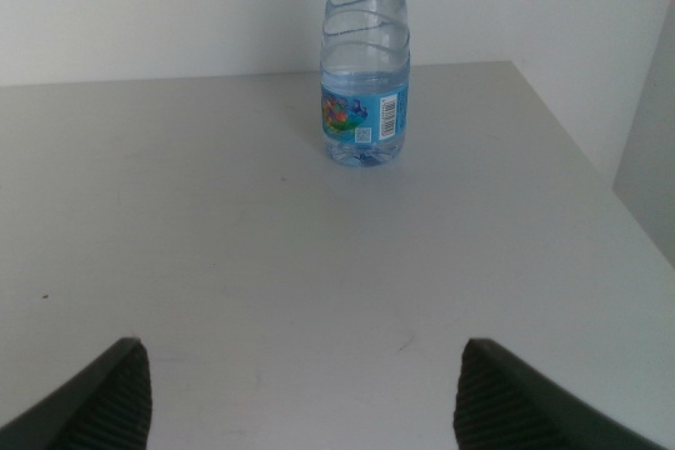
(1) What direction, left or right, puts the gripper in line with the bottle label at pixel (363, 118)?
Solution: My answer: right.
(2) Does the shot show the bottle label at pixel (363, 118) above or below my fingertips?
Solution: The bottle label at pixel (363, 118) appears above the fingertips in the shot.
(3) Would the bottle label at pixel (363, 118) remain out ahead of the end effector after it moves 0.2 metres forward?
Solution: Yes
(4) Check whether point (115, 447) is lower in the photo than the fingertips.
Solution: Yes.
